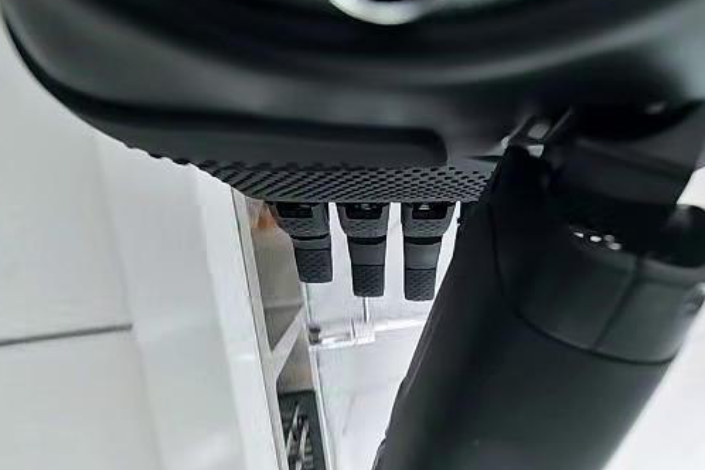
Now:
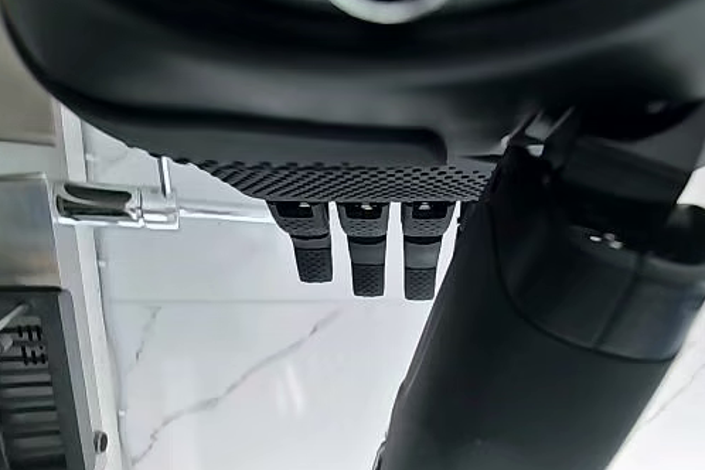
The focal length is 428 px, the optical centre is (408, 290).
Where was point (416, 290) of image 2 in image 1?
on the gripper
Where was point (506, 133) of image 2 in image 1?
on the gripper
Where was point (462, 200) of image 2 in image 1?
on the gripper
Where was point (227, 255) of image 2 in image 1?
[407, 341]
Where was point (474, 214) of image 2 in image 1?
on the gripper
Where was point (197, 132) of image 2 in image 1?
on the gripper
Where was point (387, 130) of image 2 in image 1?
on the gripper
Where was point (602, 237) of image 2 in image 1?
on the gripper
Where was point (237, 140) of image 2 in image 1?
on the gripper
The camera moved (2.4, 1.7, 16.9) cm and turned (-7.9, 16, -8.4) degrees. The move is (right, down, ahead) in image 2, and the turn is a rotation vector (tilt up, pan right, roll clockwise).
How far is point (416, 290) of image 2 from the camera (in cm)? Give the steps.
Same point in image 1: it moves with the camera, so can't triangulate
Estimated depth ~ 19.7 cm
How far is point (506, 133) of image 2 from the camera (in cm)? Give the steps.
Same point in image 1: it moves with the camera, so can't triangulate
Estimated depth ~ 6.2 cm
